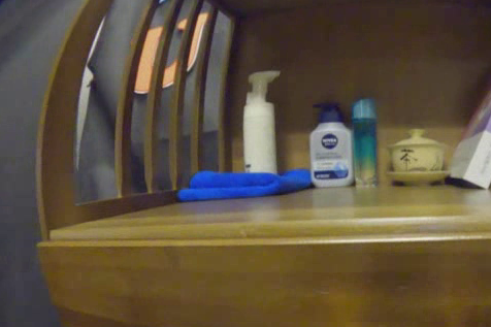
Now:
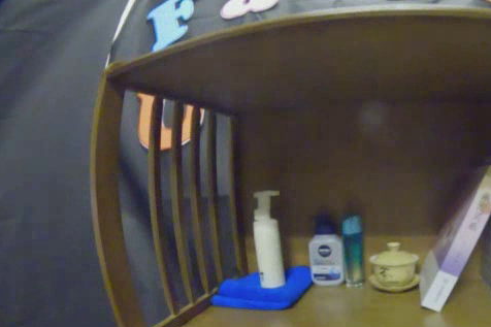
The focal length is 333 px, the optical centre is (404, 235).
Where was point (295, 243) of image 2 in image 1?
[293, 140]
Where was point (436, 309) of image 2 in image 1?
[482, 185]
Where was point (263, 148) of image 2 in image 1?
[264, 48]
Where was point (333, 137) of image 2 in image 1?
[343, 33]
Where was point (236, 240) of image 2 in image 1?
[221, 148]
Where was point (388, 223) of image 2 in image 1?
[406, 117]
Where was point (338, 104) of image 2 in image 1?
[351, 2]
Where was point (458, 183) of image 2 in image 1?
[485, 76]
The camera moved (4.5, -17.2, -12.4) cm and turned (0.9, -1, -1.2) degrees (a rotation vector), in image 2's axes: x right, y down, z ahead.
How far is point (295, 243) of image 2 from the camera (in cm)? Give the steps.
Match in image 1: (293, 140)
Lens distortion: too large to triangulate
Depth ≈ 61.0 cm
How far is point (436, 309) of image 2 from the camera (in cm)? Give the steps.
Match in image 1: (482, 185)
Lens distortion: too large to triangulate
Depth ≈ 46.8 cm
